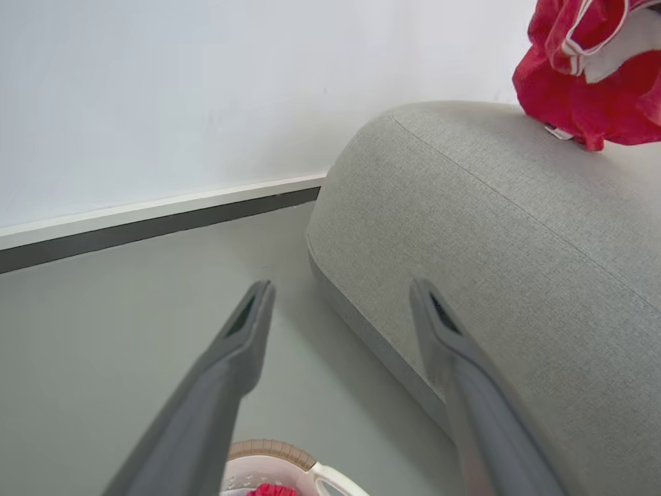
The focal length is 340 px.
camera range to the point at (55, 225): 0.434 meters
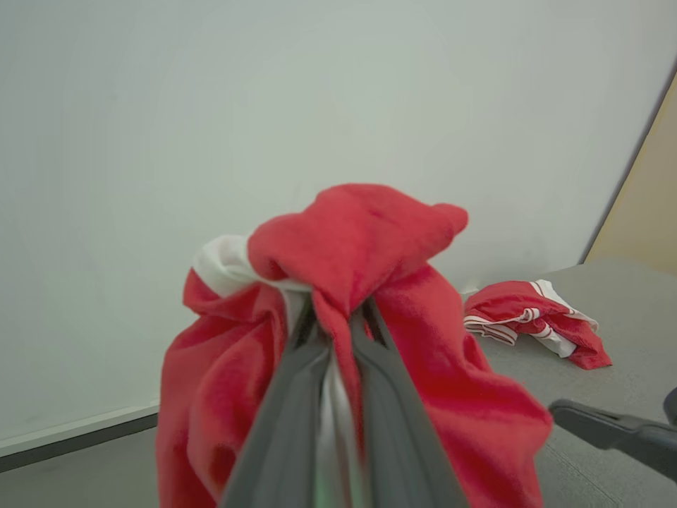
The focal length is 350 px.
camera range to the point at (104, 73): 0.408 meters
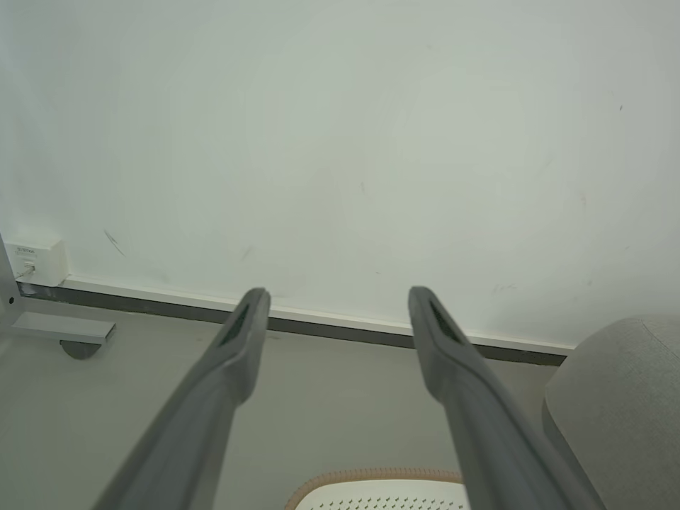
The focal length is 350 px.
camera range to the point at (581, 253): 0.729 meters
